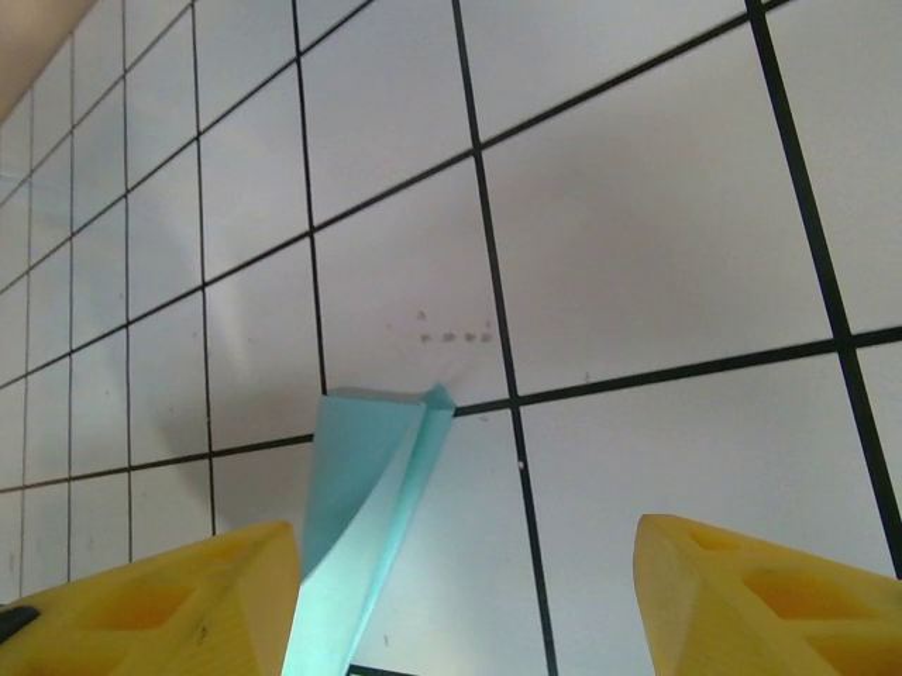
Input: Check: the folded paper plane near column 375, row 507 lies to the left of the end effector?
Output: Yes
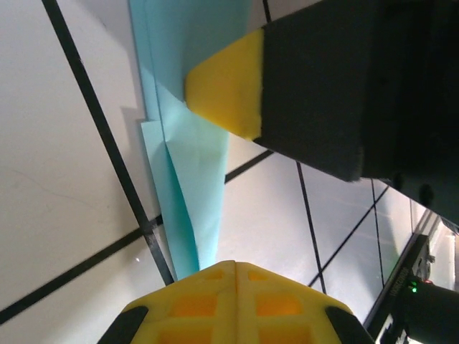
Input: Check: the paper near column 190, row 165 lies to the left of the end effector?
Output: Yes
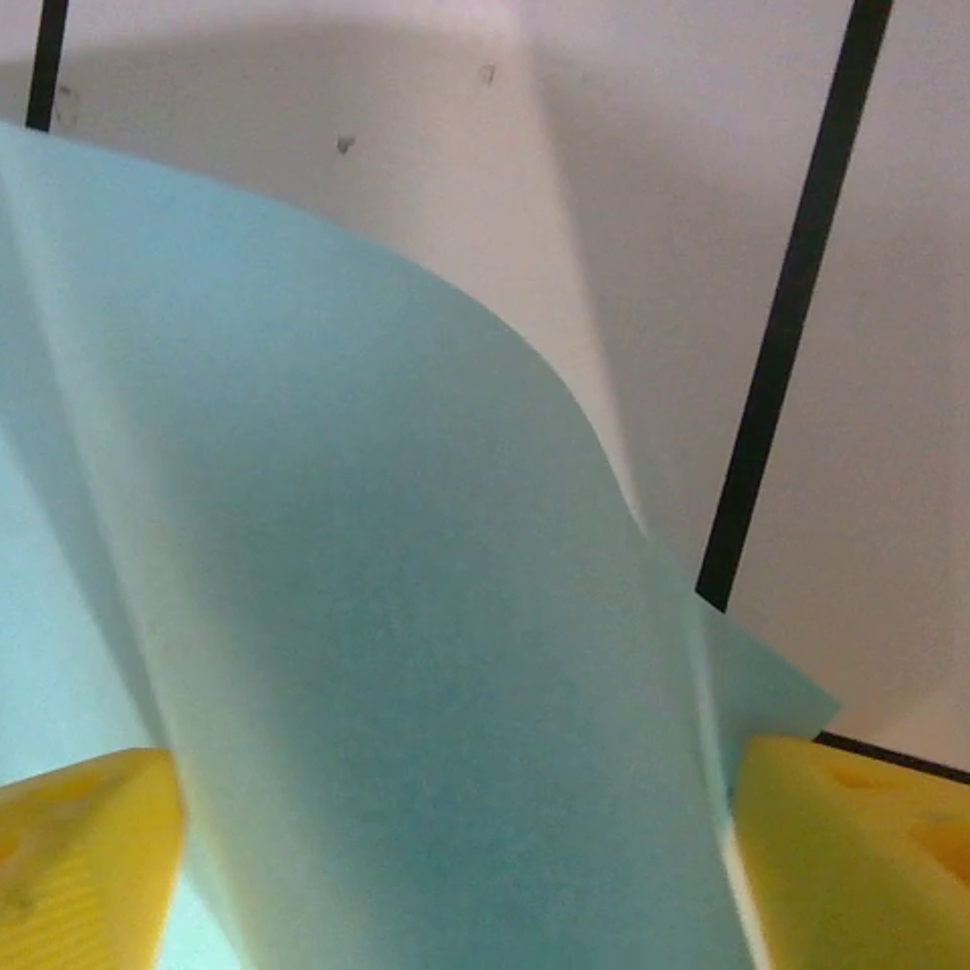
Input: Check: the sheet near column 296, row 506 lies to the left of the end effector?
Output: Yes
